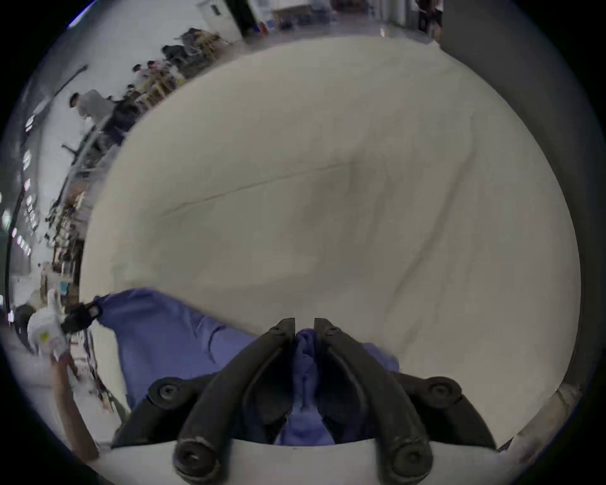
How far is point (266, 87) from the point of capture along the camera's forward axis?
1.145 ft

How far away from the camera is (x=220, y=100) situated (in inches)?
14.97

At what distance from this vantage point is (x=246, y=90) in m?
0.367

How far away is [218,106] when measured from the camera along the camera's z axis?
0.368 metres

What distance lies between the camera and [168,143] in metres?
0.374

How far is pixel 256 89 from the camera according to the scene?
354 millimetres
